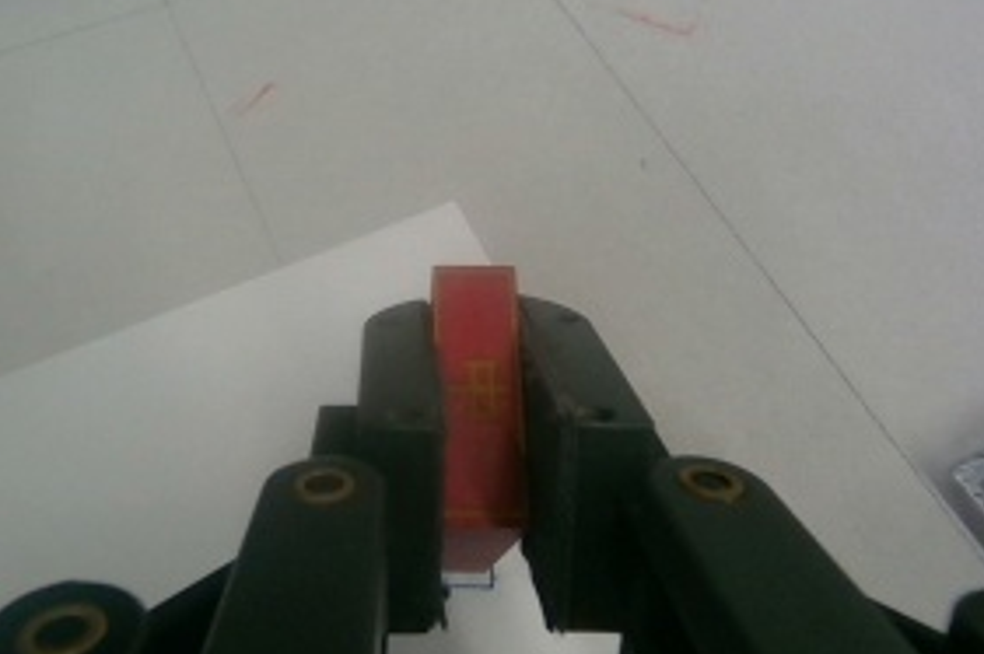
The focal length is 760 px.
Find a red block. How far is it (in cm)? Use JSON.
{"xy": [477, 327], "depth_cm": 9.9}
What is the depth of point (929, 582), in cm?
13.1
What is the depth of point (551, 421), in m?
0.080
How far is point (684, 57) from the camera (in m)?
0.186
